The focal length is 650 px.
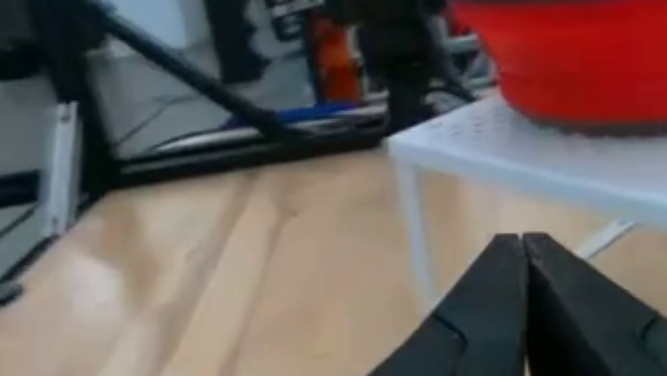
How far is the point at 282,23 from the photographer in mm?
604

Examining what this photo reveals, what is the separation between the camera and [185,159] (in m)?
0.810

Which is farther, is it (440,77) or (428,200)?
(440,77)

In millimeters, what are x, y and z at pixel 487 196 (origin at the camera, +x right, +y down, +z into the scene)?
(139, 8, 580)

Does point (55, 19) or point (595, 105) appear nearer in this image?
point (595, 105)

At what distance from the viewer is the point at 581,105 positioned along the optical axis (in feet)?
0.852

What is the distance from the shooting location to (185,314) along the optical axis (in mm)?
501

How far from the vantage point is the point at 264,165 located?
79.4 cm

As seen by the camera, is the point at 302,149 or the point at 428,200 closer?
the point at 428,200

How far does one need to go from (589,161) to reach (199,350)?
29.9cm

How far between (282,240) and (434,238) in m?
0.139

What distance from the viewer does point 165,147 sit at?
919 mm

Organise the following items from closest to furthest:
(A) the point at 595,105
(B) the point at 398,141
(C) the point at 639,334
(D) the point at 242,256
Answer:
(C) the point at 639,334, (A) the point at 595,105, (B) the point at 398,141, (D) the point at 242,256

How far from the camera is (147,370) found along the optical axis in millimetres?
445

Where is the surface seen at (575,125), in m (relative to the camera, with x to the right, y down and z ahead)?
(0.105, -0.027, 0.271)

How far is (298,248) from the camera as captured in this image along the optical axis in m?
0.564

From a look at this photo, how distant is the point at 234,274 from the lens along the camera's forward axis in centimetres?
54.7

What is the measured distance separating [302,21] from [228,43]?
4472 mm

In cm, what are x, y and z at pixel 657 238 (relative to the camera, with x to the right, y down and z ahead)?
(23.6, 3.8, 44.5)

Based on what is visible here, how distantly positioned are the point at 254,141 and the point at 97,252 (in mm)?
239

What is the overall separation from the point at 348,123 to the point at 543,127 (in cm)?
53.0

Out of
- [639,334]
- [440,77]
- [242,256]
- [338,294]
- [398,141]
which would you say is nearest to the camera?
[639,334]

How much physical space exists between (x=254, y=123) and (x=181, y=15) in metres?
4.656
